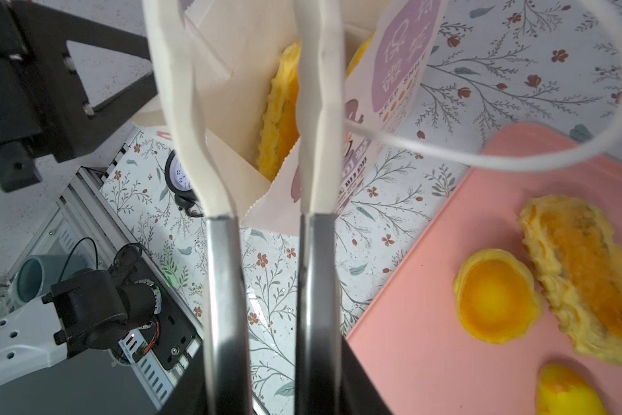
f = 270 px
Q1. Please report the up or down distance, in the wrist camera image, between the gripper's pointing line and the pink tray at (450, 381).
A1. 233 millimeters down

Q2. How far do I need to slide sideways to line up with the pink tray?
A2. 198 millimeters to the right

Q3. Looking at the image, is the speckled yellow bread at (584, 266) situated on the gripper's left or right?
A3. right

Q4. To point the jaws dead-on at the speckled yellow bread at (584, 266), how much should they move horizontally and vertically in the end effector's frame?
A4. 293 millimeters to the right, 92 millimeters down

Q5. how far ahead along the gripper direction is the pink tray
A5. roughly 111 millimeters

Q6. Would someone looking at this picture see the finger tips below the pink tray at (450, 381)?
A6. no

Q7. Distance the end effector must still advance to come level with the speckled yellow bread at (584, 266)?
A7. roughly 129 millimeters

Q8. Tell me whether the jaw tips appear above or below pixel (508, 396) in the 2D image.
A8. above

